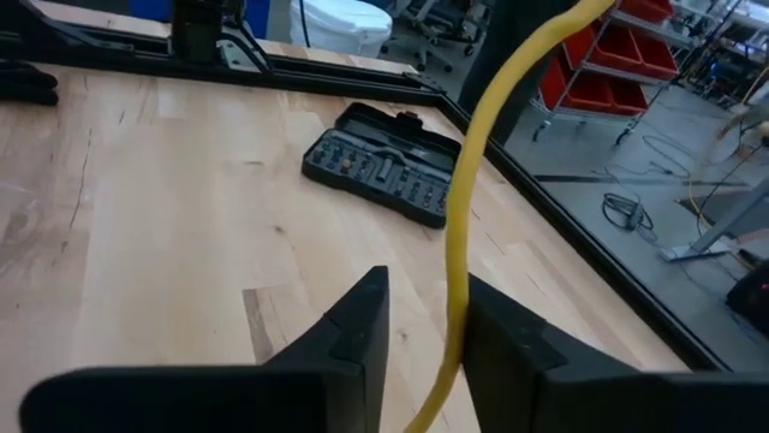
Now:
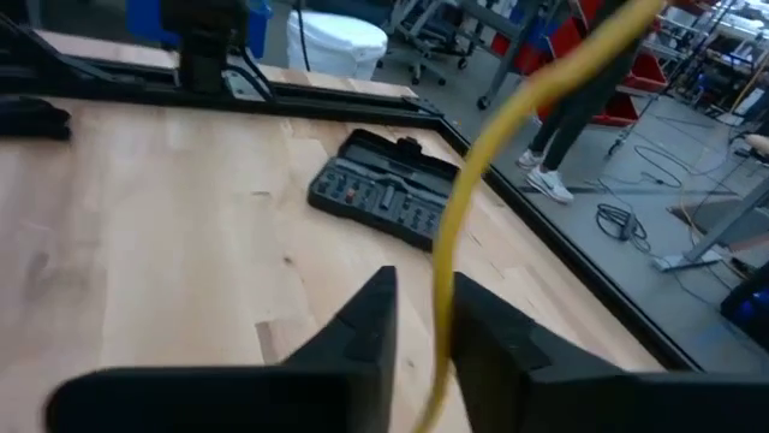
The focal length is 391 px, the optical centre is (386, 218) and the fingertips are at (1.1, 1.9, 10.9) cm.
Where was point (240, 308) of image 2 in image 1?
[228, 275]
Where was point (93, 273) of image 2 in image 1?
[74, 236]
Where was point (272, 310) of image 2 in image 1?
[260, 277]
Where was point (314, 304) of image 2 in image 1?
[304, 273]
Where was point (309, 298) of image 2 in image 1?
[299, 265]
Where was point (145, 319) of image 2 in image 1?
[128, 282]
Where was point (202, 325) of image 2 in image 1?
[187, 290]
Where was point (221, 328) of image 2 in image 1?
[208, 295]
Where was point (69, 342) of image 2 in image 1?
[46, 301]
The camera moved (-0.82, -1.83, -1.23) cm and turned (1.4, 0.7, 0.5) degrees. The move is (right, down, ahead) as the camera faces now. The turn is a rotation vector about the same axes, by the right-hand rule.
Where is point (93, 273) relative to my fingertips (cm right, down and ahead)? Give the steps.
Match in image 1: (74, 236)
Lens distortion: small
With the camera's turn undone = (74, 236) rotated by (-1.4, -0.7, -0.5) degrees = (66, 249)
Disparity in x = 66 − 93 = -27 px
Pixels from centre = 66 − 386 = -320 px
Depth = (focal length × move right − pixels from centre × move ahead) / disparity = (391 × (-0.82) − (-320) × (-1.23)) / (-27) = (-320.62 − 393.6) / (-27) = -714.22 / (-27) = 26.5 cm
Right of the camera ≈ -20.2 cm
Down from the camera ≈ 3.8 cm
Offset = (right, down, depth) − fingertips = (-20.2, 3.8, 26.5) − (1.1, 1.9, 10.9) = (-21.3, 1.9, 15.6) cm
Between the fingers? no
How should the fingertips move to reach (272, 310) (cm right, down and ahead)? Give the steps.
Match in image 1: (260, 277)
Lens distortion: small
With the camera's turn undone = (260, 277) rotated by (-1.4, -0.7, -0.5) degrees = (255, 288)
Disparity in y = 288 − 310 = -22 px
Pixels from centre = 288 − 218 = 70 px
Depth = (focal length × move down − pixels from centre × move ahead) / disparity = (391 × (-1.83) − 70 × (-1.23)) / (-22) = (-715.53 − (-86.1)) / (-22) = -629.43 / (-22) = 28.6 cm
Right of the camera = (x − centre x) × depth / focal length = (272 − 386) × 28.6 / 391 = -8.3 cm
Down from the camera = (y − centre y) × depth / focal length = (310 − 218) × 28.6 / 391 = 6.7 cm
Offset = (right, down, depth) − fingertips = (-8.3, 6.7, 28.6) − (1.1, 1.9, 10.9) = (-9.4, 4.8, 17.7) cm
Between the fingers? no
